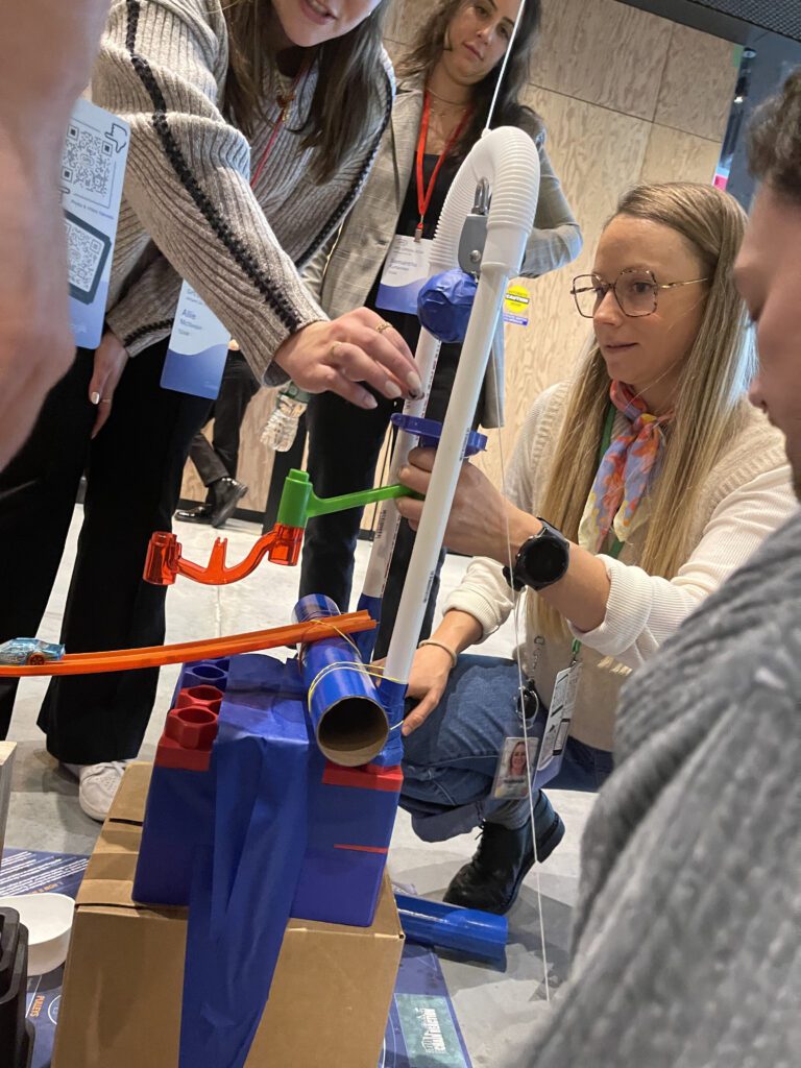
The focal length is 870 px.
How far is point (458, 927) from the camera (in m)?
1.266
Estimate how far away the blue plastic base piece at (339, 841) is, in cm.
78.8
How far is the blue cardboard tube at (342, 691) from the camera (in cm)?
75.9
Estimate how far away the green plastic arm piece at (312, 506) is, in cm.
80.8
